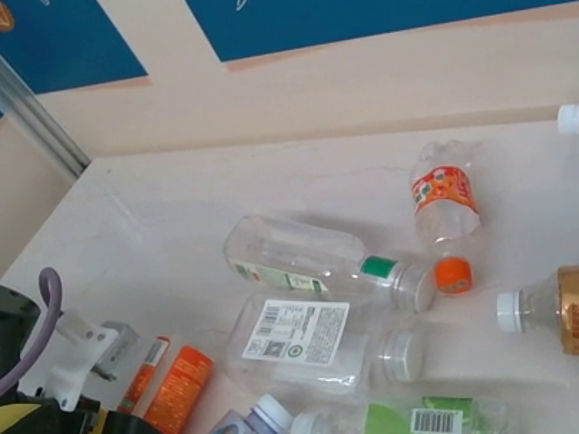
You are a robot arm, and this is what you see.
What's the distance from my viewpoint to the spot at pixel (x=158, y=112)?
822 mm.
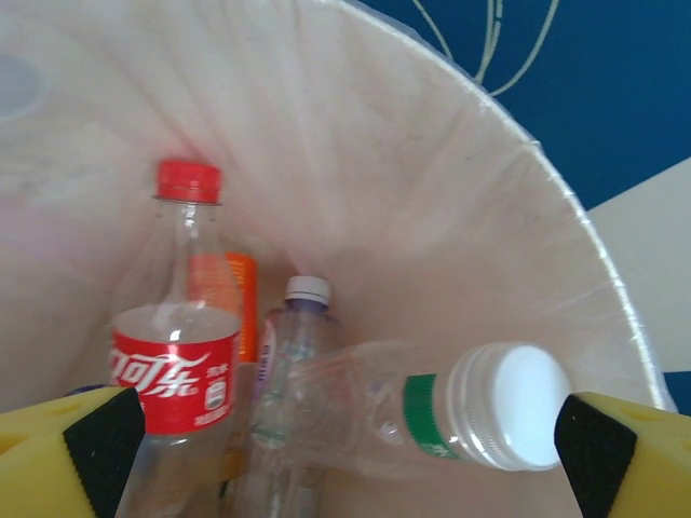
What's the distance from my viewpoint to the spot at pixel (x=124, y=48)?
143 mm.
